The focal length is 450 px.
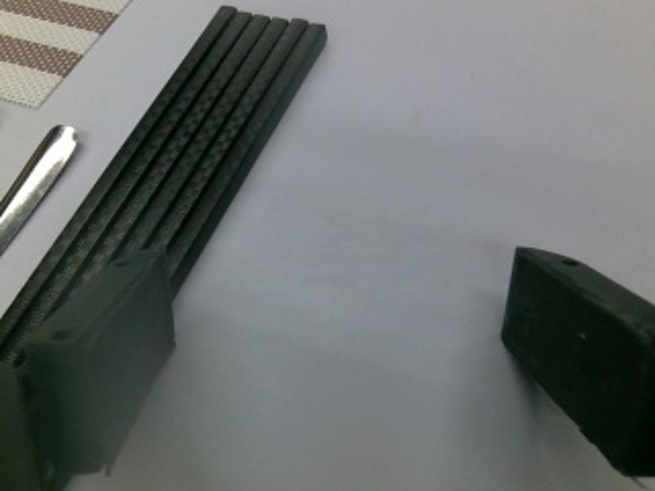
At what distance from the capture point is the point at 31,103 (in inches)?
5.24

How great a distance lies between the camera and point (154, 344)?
0.265 feet

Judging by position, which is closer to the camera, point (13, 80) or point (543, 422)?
point (543, 422)

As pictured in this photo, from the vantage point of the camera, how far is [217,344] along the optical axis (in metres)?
0.101

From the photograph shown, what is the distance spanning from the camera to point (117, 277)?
0.242 feet

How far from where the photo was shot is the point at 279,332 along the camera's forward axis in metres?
0.103

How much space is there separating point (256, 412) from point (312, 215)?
2.00 inches

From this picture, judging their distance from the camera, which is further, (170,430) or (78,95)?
(78,95)

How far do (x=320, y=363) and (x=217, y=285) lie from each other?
0.031 metres

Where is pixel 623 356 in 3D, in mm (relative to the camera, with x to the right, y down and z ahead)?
(40, 15, 63)

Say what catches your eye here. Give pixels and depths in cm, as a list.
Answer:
- black chopsticks [203, 162]: 11.9 cm

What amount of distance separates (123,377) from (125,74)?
0.111 meters

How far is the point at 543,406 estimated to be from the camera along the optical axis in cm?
9.8

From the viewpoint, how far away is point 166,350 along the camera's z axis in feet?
0.323

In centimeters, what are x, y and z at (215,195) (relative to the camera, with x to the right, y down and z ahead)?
(-2.9, -1.3, 11.5)

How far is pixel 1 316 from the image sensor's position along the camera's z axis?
10.1cm

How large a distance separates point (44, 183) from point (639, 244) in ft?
0.523
